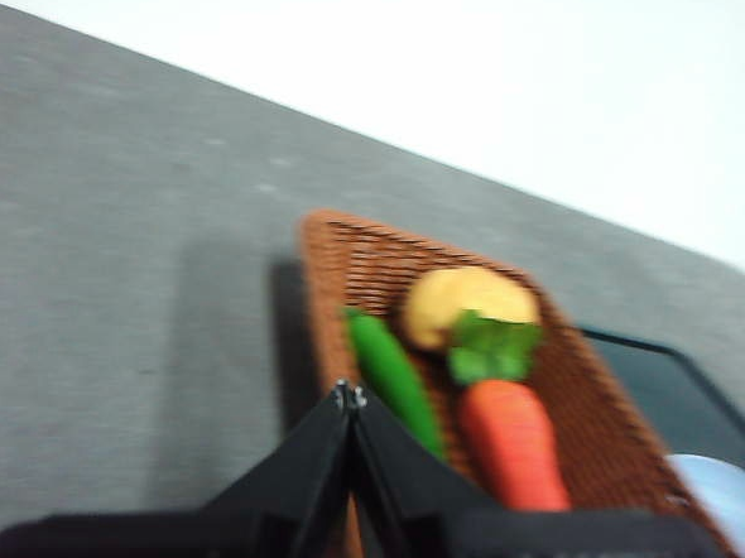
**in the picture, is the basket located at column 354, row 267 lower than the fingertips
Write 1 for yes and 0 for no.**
0.

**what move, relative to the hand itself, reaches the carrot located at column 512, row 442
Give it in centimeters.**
Right 8.2 cm; down 10.4 cm; forward 13.0 cm.

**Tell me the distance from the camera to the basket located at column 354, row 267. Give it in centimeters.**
38.9 cm.

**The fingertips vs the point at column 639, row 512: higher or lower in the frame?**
Higher.

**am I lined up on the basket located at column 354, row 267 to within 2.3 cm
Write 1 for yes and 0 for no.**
0

